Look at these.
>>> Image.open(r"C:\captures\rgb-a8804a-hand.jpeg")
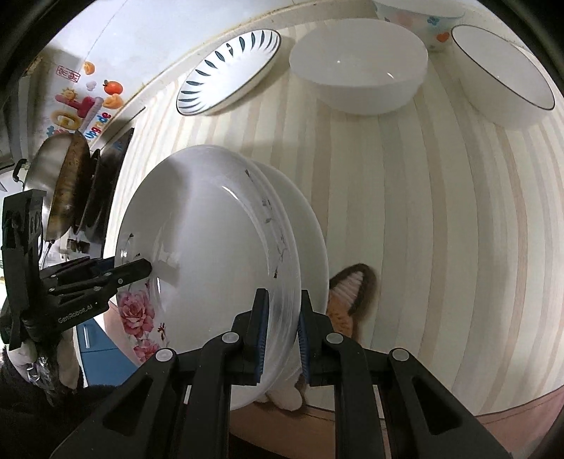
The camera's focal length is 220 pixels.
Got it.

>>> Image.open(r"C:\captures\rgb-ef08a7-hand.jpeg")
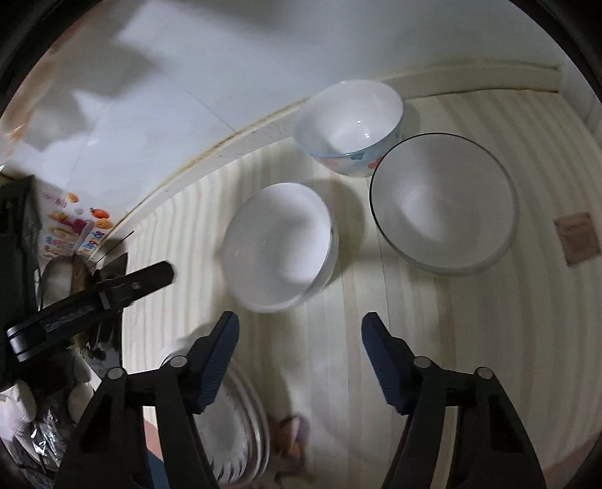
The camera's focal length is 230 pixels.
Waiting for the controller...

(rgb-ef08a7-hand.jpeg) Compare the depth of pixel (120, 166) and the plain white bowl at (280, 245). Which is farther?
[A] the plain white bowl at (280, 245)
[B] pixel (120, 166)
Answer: B
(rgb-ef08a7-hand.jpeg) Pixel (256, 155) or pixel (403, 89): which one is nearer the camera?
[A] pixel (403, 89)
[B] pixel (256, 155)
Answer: A
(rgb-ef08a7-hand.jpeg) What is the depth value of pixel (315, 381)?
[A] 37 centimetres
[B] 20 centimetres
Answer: B
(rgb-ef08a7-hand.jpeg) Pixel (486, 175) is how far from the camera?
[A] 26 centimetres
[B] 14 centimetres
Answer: B
